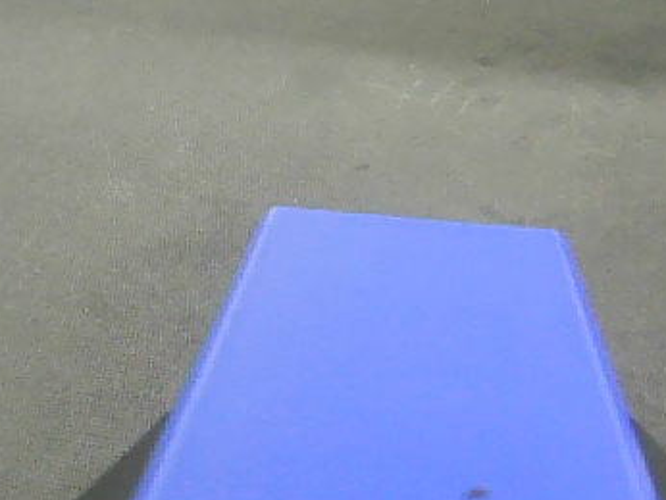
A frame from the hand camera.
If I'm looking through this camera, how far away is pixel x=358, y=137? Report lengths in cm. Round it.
Approximately 57 centimeters.
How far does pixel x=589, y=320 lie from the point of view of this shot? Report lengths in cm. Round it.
Approximately 12 centimeters.
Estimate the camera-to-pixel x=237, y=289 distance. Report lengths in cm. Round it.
Approximately 12 centimeters.
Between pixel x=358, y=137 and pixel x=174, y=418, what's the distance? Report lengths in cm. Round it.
Approximately 48 centimeters.
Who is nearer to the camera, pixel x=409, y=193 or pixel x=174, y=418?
Pixel x=174, y=418.
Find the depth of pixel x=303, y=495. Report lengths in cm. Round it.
Approximately 8 centimeters.
